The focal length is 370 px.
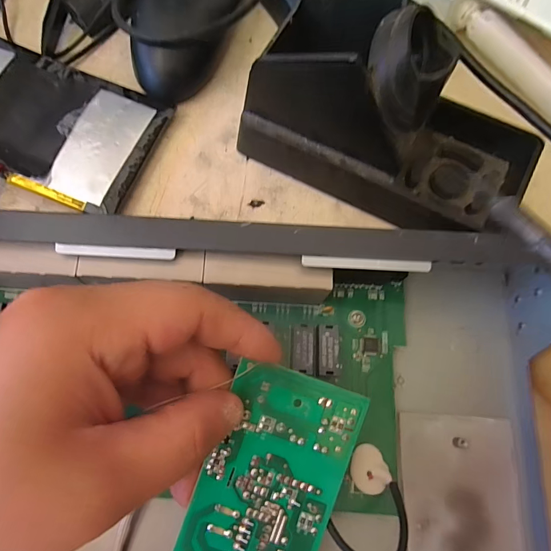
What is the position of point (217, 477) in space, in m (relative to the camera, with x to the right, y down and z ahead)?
(-0.022, 0.076, 0.130)

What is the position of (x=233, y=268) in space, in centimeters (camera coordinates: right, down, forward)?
(-2.1, -0.2, 17.1)

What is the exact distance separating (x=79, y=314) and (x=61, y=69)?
0.213m

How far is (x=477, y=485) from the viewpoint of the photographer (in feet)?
0.592

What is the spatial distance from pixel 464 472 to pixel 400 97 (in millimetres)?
175

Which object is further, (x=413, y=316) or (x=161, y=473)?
(x=413, y=316)

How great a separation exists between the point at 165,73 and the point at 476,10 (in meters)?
0.184

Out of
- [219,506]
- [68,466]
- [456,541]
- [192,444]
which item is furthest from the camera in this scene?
[456,541]

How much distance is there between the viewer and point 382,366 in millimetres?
188

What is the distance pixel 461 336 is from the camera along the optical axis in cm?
20.7

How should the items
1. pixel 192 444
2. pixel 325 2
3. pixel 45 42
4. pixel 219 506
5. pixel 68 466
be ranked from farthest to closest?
1. pixel 45 42
2. pixel 325 2
3. pixel 219 506
4. pixel 192 444
5. pixel 68 466

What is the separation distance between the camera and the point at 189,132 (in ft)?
0.765

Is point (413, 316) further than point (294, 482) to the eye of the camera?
Yes

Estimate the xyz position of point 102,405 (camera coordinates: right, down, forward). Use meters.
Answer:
(-0.048, 0.036, 0.093)

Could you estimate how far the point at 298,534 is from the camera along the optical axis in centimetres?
13.2

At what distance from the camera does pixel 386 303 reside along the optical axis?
19.9cm

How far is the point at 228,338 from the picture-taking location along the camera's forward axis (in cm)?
12.3

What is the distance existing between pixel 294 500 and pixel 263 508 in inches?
0.48

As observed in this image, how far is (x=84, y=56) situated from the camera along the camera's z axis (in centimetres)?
24.1

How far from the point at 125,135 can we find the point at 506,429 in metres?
0.255

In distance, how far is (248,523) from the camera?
129 mm

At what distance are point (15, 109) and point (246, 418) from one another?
221 mm

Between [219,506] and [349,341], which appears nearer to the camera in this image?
[219,506]
